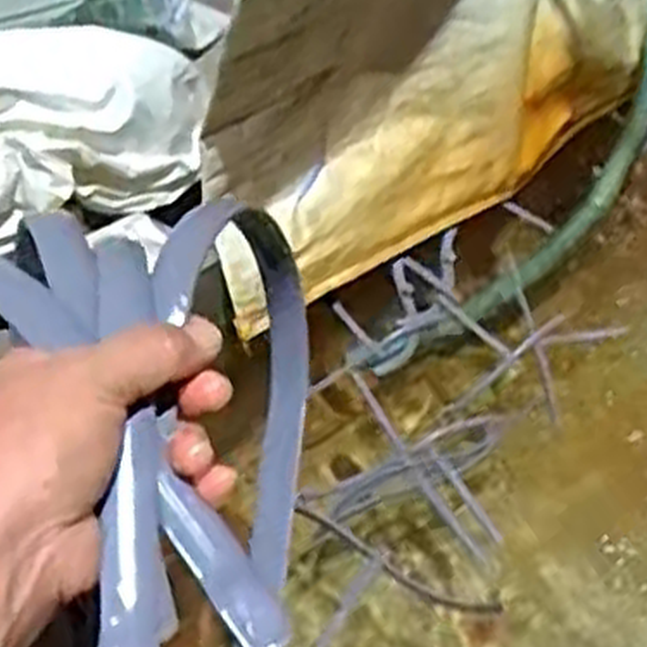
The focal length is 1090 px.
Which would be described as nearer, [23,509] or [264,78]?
[23,509]

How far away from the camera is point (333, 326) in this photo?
0.863 m

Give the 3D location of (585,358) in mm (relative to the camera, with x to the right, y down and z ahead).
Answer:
(196, 26, 825)

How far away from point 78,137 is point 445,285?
14.83 inches

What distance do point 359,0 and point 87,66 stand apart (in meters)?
0.405

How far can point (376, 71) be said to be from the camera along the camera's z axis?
0.797 m

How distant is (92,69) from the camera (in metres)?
1.020

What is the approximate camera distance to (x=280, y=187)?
0.769 m

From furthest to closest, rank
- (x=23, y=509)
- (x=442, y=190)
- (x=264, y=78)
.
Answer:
1. (x=442, y=190)
2. (x=264, y=78)
3. (x=23, y=509)

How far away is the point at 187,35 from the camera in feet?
4.325

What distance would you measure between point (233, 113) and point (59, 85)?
380mm

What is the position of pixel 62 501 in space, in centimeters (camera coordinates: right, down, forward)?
(-8.2, 5.6, 34.1)

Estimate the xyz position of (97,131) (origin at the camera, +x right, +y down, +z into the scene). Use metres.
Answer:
(-0.213, -0.180, 1.020)

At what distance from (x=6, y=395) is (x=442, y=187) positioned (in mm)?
559

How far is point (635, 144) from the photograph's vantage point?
928mm

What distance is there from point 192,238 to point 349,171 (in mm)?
399

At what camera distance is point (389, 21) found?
0.757 meters

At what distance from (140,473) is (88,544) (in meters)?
0.029

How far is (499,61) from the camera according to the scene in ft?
2.754

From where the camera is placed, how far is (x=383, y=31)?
763mm

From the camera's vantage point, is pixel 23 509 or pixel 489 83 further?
pixel 489 83

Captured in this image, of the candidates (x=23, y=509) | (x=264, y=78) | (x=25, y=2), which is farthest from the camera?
(x=25, y=2)

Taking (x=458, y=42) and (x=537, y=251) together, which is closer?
(x=458, y=42)
